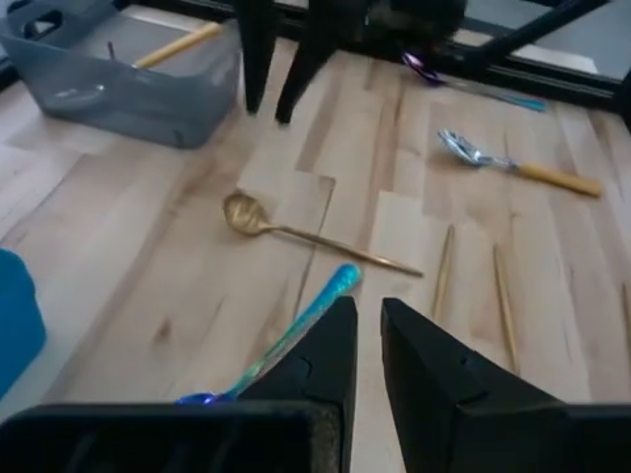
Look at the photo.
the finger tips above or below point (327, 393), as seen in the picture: above
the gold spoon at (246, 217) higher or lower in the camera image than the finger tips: higher
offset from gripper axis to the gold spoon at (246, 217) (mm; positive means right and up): (-82, -48)
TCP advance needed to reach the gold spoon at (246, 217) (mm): 245
